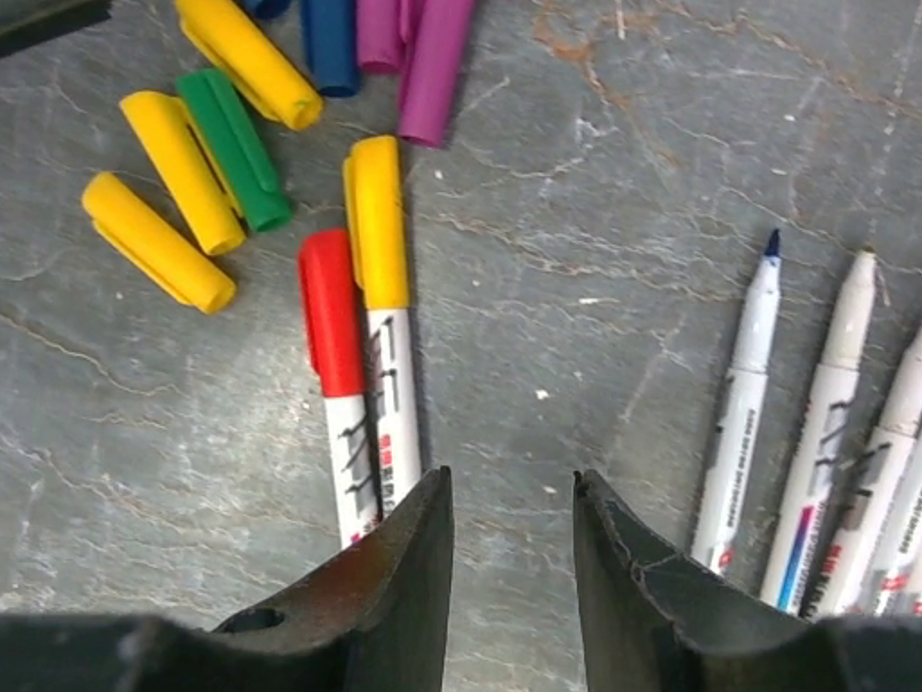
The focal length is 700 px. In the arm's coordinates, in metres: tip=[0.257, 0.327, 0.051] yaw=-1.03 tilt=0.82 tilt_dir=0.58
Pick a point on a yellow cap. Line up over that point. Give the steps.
Yellow cap: pixel (374, 225)
Where the gripper would land: (518, 466)
Error right in the image ≈ -0.034 m
Error up in the image ≈ 0.061 m
Image right, in the arm's axes = (cos(yaw), sin(yaw)) = (cos(-1.03), sin(-1.03)) = (0.515, -0.857)
Image up, in the arm's axes = (-sin(yaw), cos(yaw)) = (0.857, 0.515)
Move = error right × image right + error up × image up = -0.034 × (0.515, -0.857) + 0.061 × (0.857, 0.515) = (0.035, 0.061) m
New position = tip + move = (0.257, 0.327) + (0.035, 0.061) = (0.292, 0.388) m
Distance to move = √(0.035² + 0.061²) = 0.070 m
Already lined up (within 0.02 m)? 0.070 ≥ 0.02, so no
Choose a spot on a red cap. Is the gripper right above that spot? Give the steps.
Red cap: pixel (329, 311)
Where the gripper would land: (518, 466)
Error right in the image ≈ -0.047 m
Error up in the image ≈ 0.041 m
Image right, in the arm's axes = (cos(yaw), sin(yaw)) = (cos(-1.03), sin(-1.03)) = (0.515, -0.857)
Image up, in the arm's axes = (-sin(yaw), cos(yaw)) = (0.857, 0.515)
Move = error right × image right + error up × image up = -0.047 × (0.515, -0.857) + 0.041 × (0.857, 0.515) = (0.011, 0.061) m
New position = tip + move = (0.257, 0.327) + (0.011, 0.061) = (0.268, 0.388) m
Distance to move = √(0.011² + 0.061²) = 0.062 m
Lined up (within 0.02 m)? 0.062 ≥ 0.02, so no
